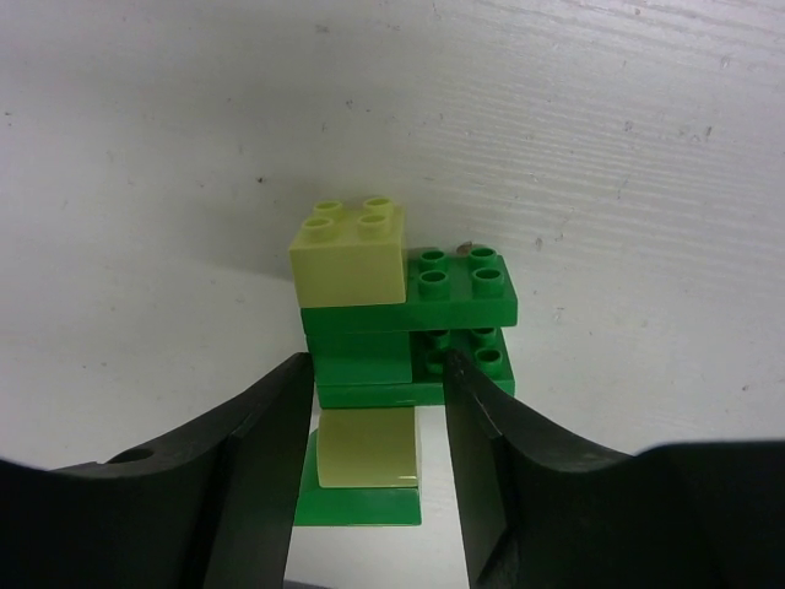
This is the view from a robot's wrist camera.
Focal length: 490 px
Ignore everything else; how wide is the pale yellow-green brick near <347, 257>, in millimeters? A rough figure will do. 31 millimeters
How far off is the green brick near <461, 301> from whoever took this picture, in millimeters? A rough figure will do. 135 millimeters
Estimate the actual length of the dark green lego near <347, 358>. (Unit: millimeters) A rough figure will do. 29 millimeters
